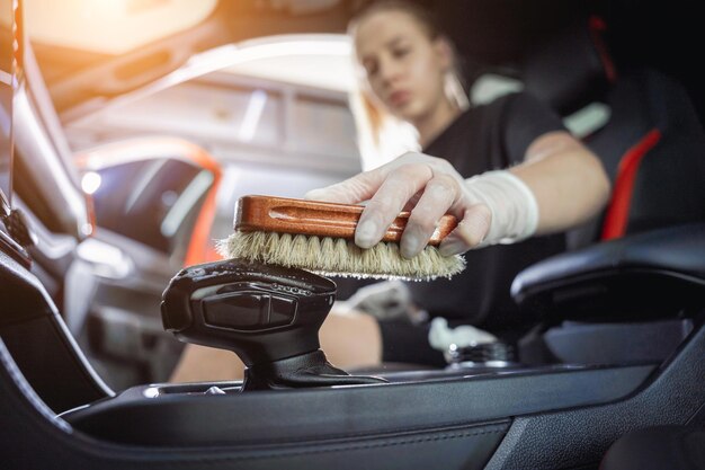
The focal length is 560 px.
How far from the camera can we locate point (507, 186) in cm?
71

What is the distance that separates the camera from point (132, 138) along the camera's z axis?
6.74 ft

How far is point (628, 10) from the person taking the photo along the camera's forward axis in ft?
4.28

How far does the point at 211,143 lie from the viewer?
2.57m

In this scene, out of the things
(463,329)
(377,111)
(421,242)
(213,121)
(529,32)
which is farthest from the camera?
(213,121)

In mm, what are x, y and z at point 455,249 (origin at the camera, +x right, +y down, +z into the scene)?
(93, 13, 504)

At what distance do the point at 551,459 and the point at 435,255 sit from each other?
194 millimetres

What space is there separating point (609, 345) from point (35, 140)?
0.91 m

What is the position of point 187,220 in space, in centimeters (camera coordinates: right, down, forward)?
(-51, -5, 173)

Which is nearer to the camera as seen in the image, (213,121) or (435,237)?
(435,237)

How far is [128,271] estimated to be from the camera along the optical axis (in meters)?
1.55

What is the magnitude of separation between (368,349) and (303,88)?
5.32ft

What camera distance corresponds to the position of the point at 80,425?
0.37 m

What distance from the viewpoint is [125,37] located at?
1.30 m

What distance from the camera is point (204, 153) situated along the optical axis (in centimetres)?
201

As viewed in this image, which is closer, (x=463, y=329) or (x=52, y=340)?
(x=52, y=340)

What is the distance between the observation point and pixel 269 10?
1.61 meters

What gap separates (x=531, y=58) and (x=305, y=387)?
52.5 inches

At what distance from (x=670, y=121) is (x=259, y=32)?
1.09 m

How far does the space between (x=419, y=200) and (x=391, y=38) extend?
110cm

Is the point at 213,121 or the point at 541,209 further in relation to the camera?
the point at 213,121

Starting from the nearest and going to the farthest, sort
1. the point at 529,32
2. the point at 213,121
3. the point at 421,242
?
1. the point at 421,242
2. the point at 529,32
3. the point at 213,121

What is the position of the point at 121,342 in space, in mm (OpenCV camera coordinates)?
(-600, 277, 1441)
